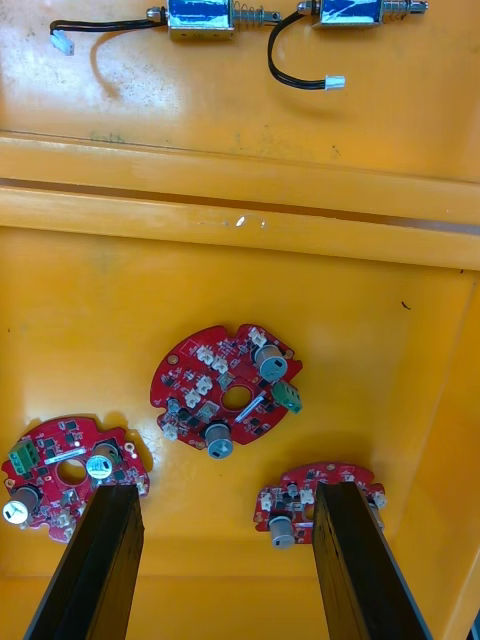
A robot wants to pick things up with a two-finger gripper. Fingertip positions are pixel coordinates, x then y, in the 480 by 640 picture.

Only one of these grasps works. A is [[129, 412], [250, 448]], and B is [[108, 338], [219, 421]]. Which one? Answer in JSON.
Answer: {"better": "A", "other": "finger_hits_object"}

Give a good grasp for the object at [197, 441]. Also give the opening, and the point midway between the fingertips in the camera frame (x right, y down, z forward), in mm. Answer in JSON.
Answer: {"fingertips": [[133, 371], [236, 450]], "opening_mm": 87, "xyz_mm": [-27, 65, 249]}

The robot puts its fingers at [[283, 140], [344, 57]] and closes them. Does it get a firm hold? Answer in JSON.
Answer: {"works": true}

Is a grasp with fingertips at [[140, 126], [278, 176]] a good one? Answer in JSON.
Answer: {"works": false, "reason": "misses"}

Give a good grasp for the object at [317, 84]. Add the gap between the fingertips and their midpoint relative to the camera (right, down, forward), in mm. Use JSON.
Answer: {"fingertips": [[286, 111], [300, 61]], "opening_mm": 23, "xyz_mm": [31, -109, 190]}

